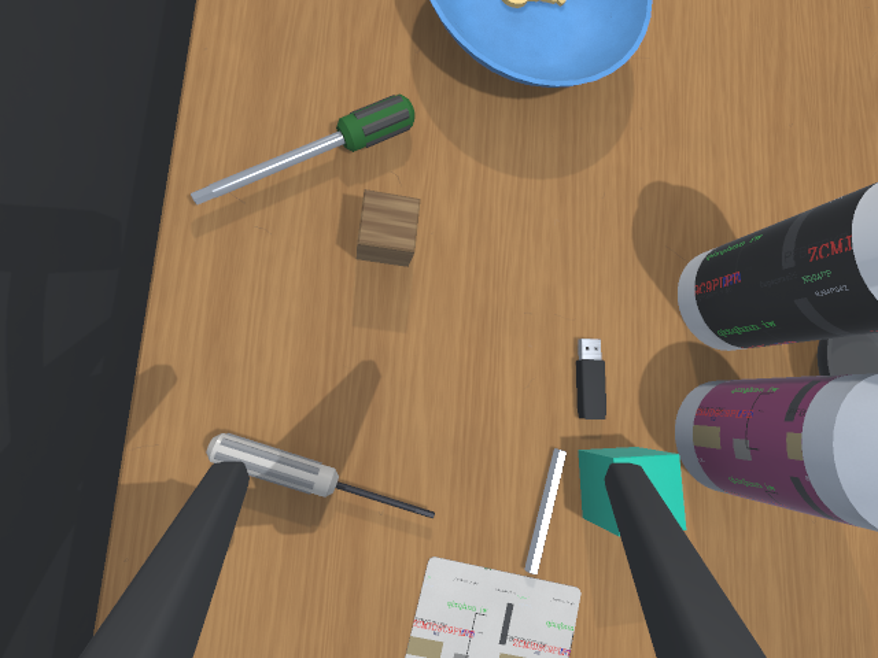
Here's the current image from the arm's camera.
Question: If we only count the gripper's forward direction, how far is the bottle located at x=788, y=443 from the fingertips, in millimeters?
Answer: 62 millimeters

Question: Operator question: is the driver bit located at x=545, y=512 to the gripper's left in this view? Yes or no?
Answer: no

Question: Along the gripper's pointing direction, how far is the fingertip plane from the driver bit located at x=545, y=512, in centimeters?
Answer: 7.0 centimeters

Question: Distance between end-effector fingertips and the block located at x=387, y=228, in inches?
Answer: 5.8 inches

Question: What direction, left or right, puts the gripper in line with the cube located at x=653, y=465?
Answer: right

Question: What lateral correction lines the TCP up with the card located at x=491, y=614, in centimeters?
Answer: 3.0 centimeters to the right

